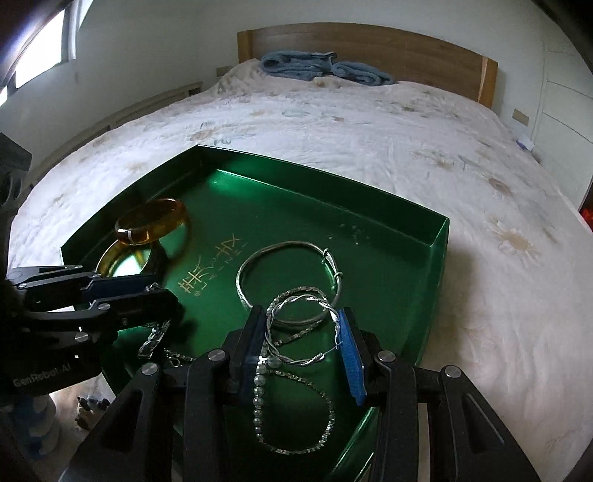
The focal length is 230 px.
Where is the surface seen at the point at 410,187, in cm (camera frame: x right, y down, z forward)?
(12.2, -7.3, 23.1)

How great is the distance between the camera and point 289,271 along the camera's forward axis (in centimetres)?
15.8

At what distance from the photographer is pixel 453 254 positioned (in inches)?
6.38

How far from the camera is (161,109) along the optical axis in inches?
30.26

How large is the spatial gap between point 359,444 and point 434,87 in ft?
4.97

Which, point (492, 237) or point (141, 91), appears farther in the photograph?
point (141, 91)

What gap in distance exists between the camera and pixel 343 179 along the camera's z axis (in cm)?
18.4

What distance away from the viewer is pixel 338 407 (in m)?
0.10

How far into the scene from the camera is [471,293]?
0.14 m

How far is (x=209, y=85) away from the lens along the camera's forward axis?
150.7cm

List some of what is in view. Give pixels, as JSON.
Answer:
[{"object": "twisted silver bangle", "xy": [300, 296]}]

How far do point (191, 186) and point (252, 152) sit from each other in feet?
0.35

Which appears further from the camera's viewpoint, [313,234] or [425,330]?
[313,234]

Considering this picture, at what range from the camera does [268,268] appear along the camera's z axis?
160 mm

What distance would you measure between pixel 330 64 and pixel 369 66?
0.23m

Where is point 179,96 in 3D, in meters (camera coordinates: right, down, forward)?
(-1.011, -1.284, 1.345)

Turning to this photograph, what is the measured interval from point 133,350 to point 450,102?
1.37 metres

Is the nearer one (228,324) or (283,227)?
(228,324)
